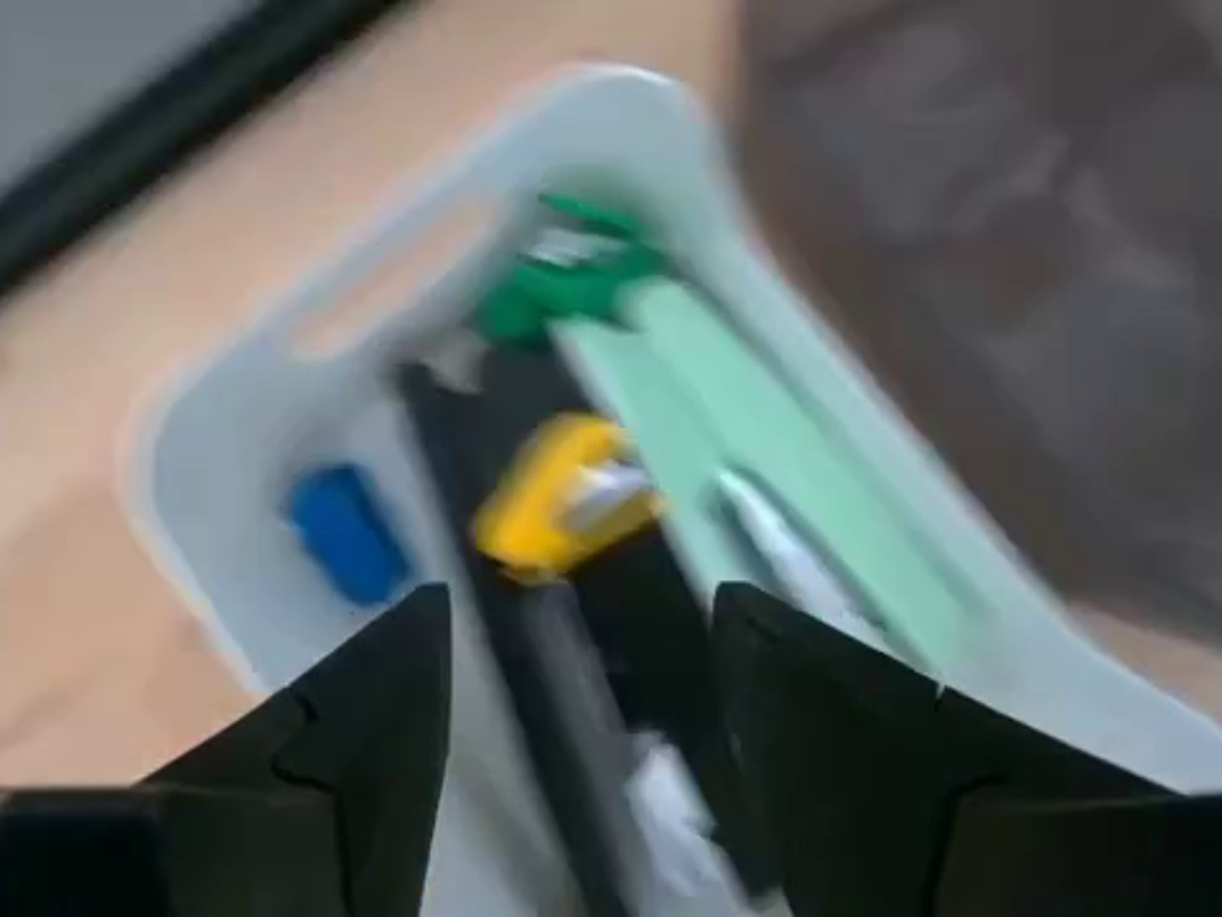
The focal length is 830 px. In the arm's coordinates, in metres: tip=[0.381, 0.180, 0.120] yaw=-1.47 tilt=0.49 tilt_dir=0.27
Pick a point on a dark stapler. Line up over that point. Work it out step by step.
Dark stapler: pixel (558, 635)
Where the gripper would land: (580, 595)
Offset right in the picture ≈ -0.005 m
Offset up in the picture ≈ -0.009 m
Picture right, in the arm's axes = (cos(yaw), sin(yaw)) = (cos(-1.47), sin(-1.47)) = (0.101, -0.995)
Picture up, in the arm's axes = (-sin(yaw), cos(yaw)) = (0.995, 0.101)
Move = offset right × picture right + offset up × picture up = -0.005 × (0.101, -0.995) + (-0.009) × (0.995, 0.101) = (-0.009, 0.004) m
Target = tip + move = (0.381, 0.180) + (-0.009, 0.004) = (0.372, 0.184) m
Distance to move = √((-0.009)² + 0.004²) = 0.010 m
Lined up before the move (within 0.02 m)? 0.010 < 0.02, so yes
